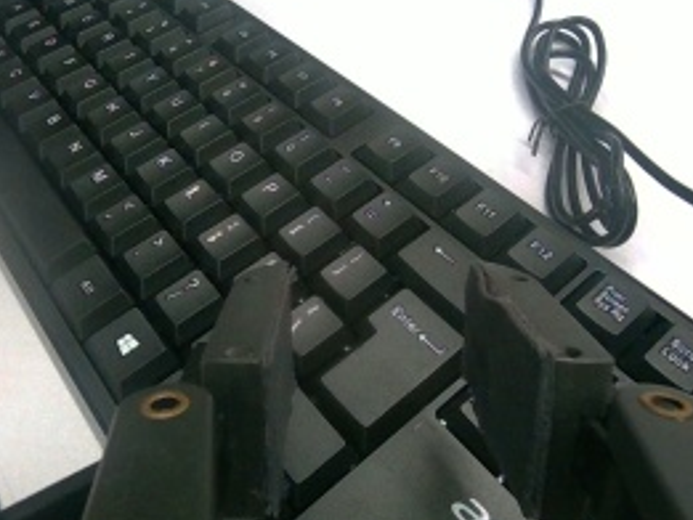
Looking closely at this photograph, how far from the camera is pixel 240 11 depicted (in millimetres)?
240

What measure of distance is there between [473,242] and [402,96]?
9.5 cm

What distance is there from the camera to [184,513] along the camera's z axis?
0.053 meters

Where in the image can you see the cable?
(577, 147)

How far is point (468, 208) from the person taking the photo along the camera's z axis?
0.538 feet

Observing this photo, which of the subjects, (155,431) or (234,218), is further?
(234,218)

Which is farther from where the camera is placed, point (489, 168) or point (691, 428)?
point (489, 168)

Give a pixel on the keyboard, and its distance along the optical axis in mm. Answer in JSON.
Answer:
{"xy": [165, 131], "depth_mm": 196}

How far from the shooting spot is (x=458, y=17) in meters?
0.266

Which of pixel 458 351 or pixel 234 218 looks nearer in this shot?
pixel 458 351

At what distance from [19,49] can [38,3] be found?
34mm

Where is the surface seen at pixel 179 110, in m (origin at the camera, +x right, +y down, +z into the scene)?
(-0.058, -0.052, 0.199)

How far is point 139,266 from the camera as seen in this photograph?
0.521 ft

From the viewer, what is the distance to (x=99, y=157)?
18.8 cm

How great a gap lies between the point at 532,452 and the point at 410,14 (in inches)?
9.30

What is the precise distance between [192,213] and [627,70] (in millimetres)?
185

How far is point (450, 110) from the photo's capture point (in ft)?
0.742

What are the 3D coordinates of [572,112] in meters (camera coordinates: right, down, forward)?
(0.077, -0.051, 0.202)

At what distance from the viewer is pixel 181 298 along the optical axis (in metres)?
0.152
